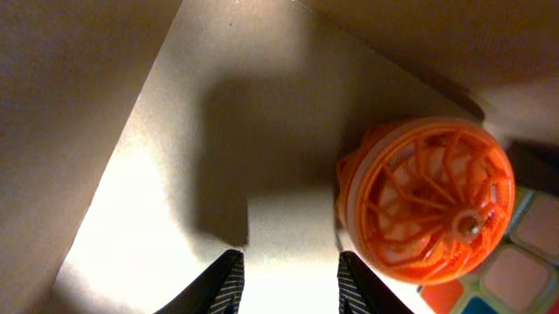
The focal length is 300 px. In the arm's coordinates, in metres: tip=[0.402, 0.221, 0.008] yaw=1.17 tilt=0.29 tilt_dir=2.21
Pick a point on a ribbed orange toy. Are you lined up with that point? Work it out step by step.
Ribbed orange toy: at (422, 224)
Spot straight below the gripper: (283, 253)
Offset right in the picture ≈ 0.039 m
Offset up in the picture ≈ 0.019 m
Picture right, in the arm's axes = (cos(yaw), sin(yaw)) = (cos(1.17), sin(1.17)) = (0.390, 0.921)
Picture up, in the arm's axes = (-sin(yaw), cos(yaw)) = (-0.921, 0.390)
Move = offset right × picture right + offset up × picture up = 0.039 × (0.390, 0.921) + 0.019 × (-0.921, 0.390) = (-0.002, 0.043) m
New position = tip + move = (0.402, 0.221) + (-0.002, 0.043) = (0.400, 0.264) m
Length of the move = √((-0.002)² + 0.043²) = 0.043 m
Lined up (within 0.02 m)? 0.043 ≥ 0.02, so no
